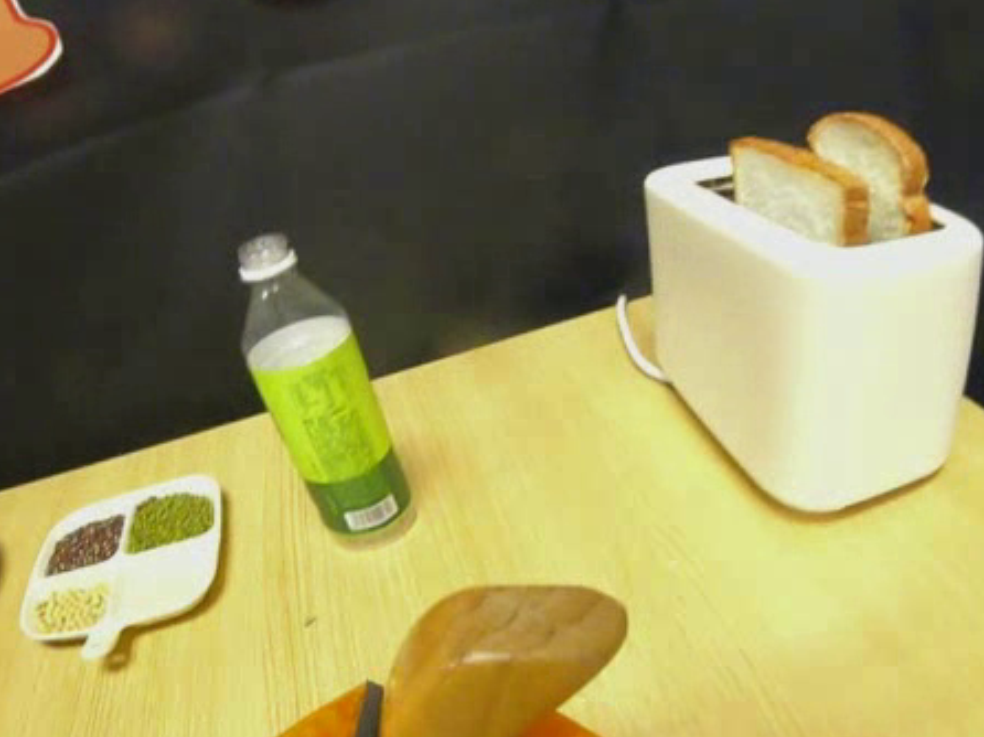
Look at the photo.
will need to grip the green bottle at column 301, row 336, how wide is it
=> 5.8 cm
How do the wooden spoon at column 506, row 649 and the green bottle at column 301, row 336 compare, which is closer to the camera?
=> the wooden spoon
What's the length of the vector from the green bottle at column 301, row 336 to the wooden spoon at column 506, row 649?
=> 28.3 cm
